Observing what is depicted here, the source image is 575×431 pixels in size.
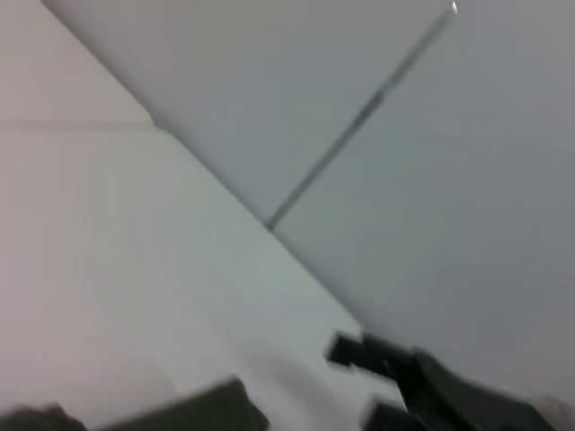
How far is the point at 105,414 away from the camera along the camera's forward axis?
1.026 feet

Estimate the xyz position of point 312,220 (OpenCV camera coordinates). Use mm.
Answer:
(36, 2, 639)

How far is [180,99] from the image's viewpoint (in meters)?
0.673

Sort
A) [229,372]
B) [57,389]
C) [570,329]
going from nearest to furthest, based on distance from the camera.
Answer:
[57,389] → [229,372] → [570,329]

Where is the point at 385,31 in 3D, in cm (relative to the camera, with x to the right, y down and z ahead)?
(10.9, -19.5, 57.4)

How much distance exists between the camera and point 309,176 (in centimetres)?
63.1

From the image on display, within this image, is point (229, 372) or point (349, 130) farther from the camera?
point (349, 130)

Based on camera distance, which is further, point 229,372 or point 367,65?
point 367,65

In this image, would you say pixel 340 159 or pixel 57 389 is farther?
pixel 340 159

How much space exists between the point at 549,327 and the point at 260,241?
0.318 m

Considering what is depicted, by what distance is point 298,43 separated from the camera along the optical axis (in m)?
0.609

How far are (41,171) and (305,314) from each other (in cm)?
28.6

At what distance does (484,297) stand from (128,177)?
39.0cm

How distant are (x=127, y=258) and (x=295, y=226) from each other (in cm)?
25.5

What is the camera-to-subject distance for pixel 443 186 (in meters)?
0.582

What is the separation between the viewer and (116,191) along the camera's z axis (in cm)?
49.8

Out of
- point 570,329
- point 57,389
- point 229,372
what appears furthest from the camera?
point 570,329

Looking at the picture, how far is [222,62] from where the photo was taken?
2.116 ft

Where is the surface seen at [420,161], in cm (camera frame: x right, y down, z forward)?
(14.9, -6.2, 58.6)

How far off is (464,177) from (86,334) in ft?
1.324

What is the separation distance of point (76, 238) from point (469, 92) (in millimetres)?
399

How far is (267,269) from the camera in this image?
584 mm

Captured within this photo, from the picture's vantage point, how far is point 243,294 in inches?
20.22
